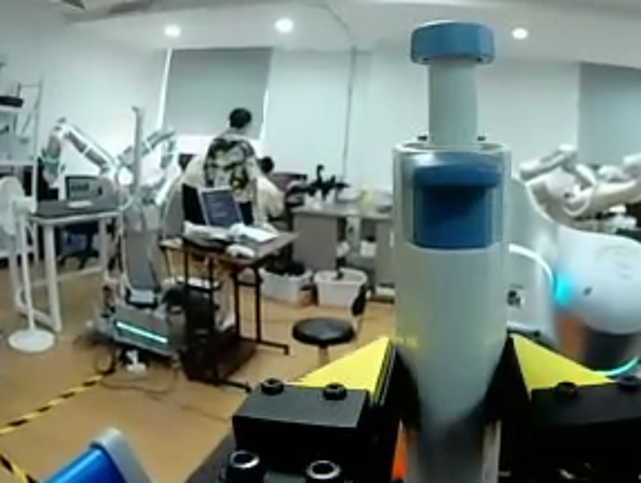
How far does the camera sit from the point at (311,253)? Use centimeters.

Roughly 419.1 cm

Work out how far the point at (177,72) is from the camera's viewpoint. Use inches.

Roughly 213.5 in

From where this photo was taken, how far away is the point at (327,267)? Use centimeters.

Roughly 416.5 cm

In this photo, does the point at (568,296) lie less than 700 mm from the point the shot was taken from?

Yes

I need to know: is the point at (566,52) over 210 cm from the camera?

Yes

